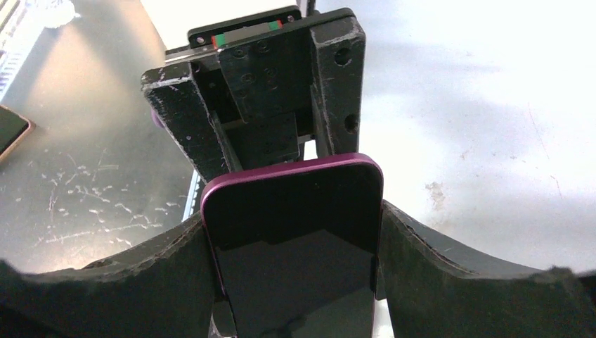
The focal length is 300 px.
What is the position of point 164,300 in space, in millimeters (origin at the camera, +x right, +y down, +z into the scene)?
(-37, 36, 82)

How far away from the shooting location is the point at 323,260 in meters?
0.13

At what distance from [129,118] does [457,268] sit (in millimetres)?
478

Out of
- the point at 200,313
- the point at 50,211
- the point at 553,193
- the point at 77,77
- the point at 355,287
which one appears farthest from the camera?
the point at 77,77

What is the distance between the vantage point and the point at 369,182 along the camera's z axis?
11.4 cm

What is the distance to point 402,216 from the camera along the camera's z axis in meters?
0.12

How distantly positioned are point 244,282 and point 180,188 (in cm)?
29.5

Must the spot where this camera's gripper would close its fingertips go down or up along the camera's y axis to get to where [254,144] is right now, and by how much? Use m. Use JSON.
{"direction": "up", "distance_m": 0.032}

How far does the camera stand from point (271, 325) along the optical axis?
136 millimetres

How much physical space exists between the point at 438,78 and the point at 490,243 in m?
0.24

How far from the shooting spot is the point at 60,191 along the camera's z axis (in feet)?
1.30

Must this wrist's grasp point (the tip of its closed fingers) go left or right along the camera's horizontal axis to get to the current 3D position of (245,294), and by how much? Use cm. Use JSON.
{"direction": "left", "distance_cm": 2.2}

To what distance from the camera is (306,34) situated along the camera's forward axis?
0.12 m

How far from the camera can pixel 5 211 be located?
1.268 ft

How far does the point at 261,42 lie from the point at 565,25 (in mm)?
577

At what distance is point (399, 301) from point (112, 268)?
9.2cm

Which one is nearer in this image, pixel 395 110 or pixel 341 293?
pixel 341 293

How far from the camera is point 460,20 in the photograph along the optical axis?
1.590 ft

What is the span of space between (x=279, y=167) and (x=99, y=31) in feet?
1.93

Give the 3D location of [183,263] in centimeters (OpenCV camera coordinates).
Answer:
(-3.7, 2.9, 9.5)

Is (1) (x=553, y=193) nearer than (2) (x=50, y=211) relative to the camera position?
Yes

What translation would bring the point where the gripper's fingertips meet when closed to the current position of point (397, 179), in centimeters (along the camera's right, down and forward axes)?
(12.2, -0.5, 22.9)

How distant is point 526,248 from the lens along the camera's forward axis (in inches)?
13.20

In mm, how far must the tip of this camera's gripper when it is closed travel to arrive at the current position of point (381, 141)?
280

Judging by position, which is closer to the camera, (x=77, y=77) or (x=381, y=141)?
(x=381, y=141)

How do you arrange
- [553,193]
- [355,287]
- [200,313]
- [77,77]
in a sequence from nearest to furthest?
[200,313]
[355,287]
[553,193]
[77,77]

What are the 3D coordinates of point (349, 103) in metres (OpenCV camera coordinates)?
(0.022, -0.030, 0.138)
